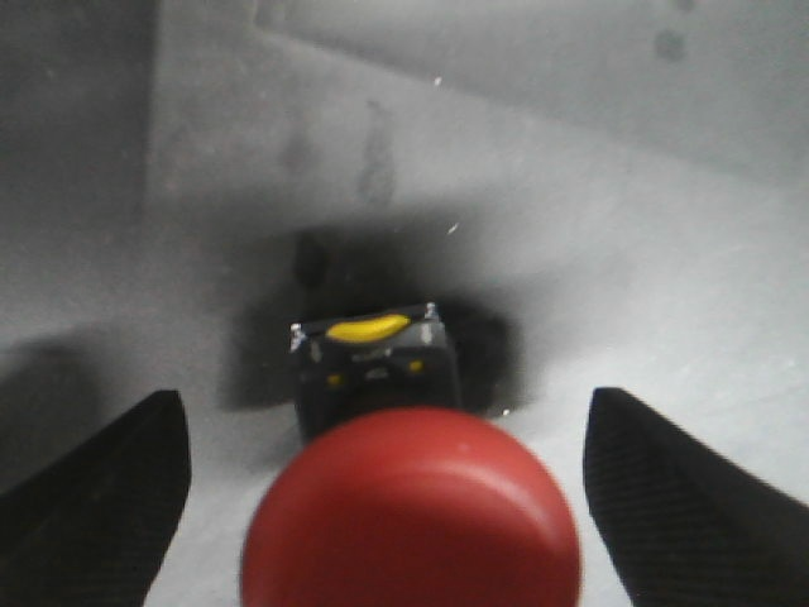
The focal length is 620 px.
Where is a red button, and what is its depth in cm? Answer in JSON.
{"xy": [413, 506], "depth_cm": 7.1}
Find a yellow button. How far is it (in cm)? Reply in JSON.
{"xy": [355, 331], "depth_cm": 11.7}
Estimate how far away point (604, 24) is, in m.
0.142
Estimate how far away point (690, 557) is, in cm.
8.3
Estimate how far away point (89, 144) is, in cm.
13.4
